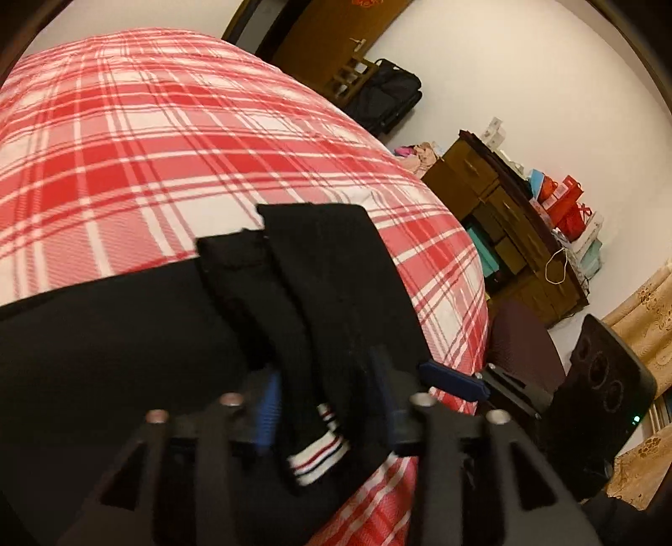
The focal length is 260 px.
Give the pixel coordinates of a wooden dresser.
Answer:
(504,219)

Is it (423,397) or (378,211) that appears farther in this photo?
(378,211)

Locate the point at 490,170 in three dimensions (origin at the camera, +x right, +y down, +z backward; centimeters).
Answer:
(82.9, -59.4, -102.2)

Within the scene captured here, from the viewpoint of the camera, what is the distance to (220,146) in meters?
0.204

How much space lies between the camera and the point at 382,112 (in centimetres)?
153.9

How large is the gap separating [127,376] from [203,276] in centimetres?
6.6

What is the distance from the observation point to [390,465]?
0.134 m

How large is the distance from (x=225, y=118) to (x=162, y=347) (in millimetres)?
276

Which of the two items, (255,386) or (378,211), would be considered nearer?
(255,386)

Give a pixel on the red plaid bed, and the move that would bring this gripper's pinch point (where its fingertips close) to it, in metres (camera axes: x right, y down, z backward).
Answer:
[168,147], offset (-0.138, -0.155, -0.037)

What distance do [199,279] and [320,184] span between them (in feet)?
0.571

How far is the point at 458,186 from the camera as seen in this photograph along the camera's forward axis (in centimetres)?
116.3

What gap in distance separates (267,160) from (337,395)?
221 mm

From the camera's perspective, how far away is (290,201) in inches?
8.28

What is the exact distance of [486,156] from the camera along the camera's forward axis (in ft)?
3.302

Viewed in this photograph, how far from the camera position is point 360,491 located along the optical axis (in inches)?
4.52

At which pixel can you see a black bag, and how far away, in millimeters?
[387, 97], 1493 millimeters

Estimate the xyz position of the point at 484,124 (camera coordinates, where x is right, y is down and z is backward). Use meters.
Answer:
(1.065, -1.104, -1.246)

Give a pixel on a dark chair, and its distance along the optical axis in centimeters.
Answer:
(525, 340), 32.8 centimeters

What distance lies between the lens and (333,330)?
0.447 feet
